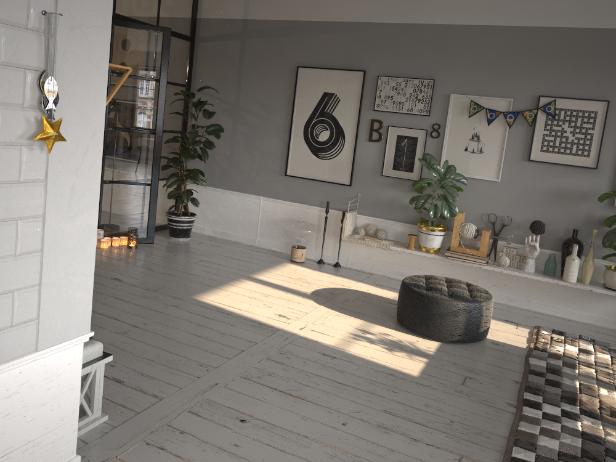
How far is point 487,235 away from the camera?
5092mm

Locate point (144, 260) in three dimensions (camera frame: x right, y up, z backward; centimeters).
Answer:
(-159, -29, -533)

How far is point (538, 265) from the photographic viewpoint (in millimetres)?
5180

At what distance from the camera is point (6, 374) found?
1865 millimetres

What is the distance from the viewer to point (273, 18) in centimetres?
605

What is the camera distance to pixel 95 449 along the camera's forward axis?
7.91 ft

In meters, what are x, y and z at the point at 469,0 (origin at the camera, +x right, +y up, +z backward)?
(1.56, 2.22, -5.13)

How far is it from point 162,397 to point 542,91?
13.7ft

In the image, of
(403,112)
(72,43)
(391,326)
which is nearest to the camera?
(72,43)

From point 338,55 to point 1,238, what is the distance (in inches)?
184

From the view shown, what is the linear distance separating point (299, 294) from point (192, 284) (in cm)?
94

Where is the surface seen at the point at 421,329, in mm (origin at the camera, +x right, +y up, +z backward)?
(854, -735, -4162)

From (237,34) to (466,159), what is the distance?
120 inches

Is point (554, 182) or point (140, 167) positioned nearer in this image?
point (554, 182)

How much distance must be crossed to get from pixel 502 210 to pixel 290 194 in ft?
7.57

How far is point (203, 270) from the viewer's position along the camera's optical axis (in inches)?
206

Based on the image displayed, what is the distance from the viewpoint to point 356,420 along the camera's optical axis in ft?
9.55

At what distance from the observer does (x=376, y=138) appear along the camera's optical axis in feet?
18.7

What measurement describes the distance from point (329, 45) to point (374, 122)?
0.99 metres

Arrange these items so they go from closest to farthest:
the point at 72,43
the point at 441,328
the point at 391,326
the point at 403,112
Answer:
the point at 72,43, the point at 441,328, the point at 391,326, the point at 403,112

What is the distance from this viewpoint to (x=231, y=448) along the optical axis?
2.55m

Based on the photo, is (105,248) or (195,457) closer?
(195,457)

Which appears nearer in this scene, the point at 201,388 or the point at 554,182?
the point at 201,388
